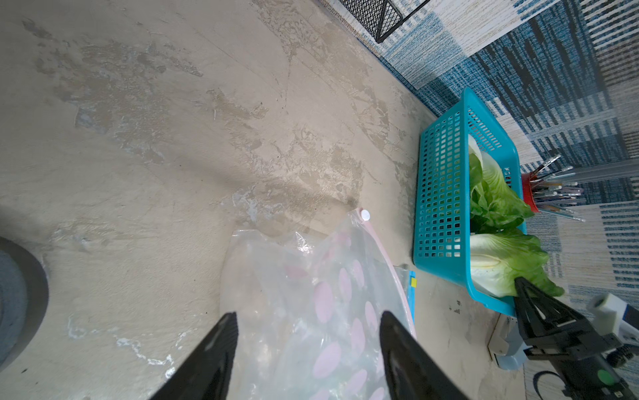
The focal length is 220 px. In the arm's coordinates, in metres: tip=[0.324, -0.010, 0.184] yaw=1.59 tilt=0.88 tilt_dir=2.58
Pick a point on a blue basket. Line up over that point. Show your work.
Blue basket: at (442, 207)
Going straight down, the gripper lands at: (220, 280)
Error right in the image ≈ 0.339 m
Error up in the image ≈ 0.092 m
Image right, in the arm's axes = (cos(yaw), sin(yaw)) = (cos(1.59), sin(1.59)) = (-0.019, 1.000)
Image up, in the arm's axes = (-sin(yaw), cos(yaw)) = (-1.000, -0.019)
Move = error right × image right + error up × image up = 0.339 × (-0.019, 1.000) + 0.092 × (-1.000, -0.019) = (-0.098, 0.337) m
Target = tip + move = (0.324, -0.010) + (-0.098, 0.337) = (0.226, 0.327) m
Distance to move = √((-0.098)² + 0.337²) = 0.351 m
Already lined up (within 0.02 m)? 0.351 ≥ 0.02, so no
